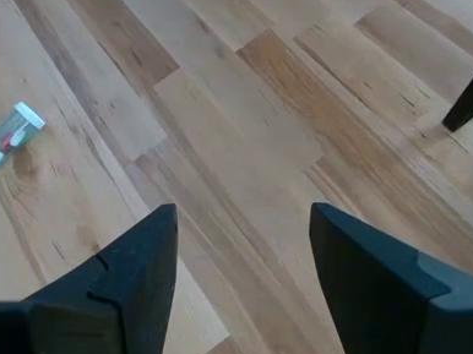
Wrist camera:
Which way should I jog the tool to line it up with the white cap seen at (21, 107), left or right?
left

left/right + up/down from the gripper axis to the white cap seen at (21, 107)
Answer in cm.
left: 16.7 cm, down: 2.3 cm

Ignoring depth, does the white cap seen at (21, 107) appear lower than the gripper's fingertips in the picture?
no

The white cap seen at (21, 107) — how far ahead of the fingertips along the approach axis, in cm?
21.6 cm

